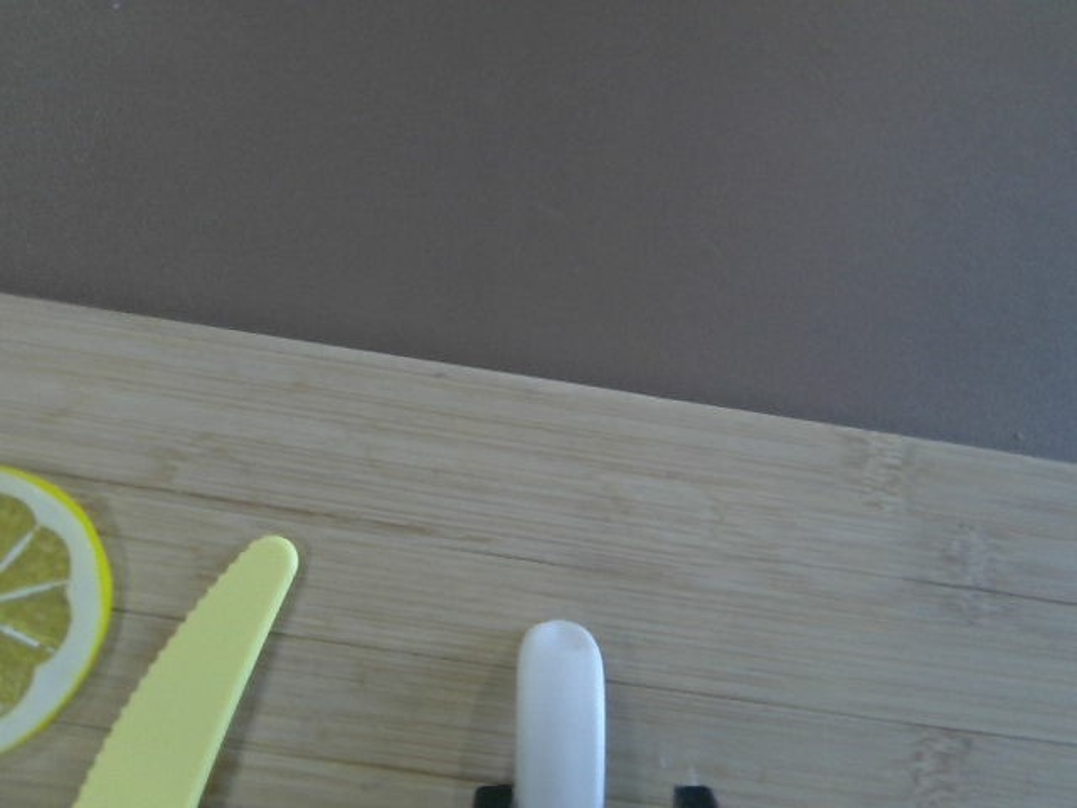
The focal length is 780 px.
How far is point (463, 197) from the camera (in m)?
0.205
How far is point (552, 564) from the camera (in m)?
0.169
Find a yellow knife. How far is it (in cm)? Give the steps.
Position in the image: (159, 753)
Opposite edges: (154, 660), (236, 701)
Size in pixels = sqrt((236 - 154)^2 + (701 - 660)^2) = 92 px
Physical size: about 1.8 cm
Distance = focal length * physical size / size in pixels = 780 * 1.8 / 92 = 15.3 cm
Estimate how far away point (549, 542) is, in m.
0.170
